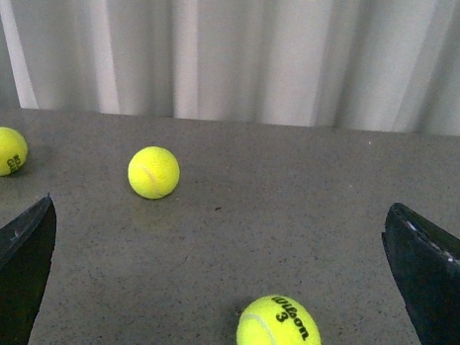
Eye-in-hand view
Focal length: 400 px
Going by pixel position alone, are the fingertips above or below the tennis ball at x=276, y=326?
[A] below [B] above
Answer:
B
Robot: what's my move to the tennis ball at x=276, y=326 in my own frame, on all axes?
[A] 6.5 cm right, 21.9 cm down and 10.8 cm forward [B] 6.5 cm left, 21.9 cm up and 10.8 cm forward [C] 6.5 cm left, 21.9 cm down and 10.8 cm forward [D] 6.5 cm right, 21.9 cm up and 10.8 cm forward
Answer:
A
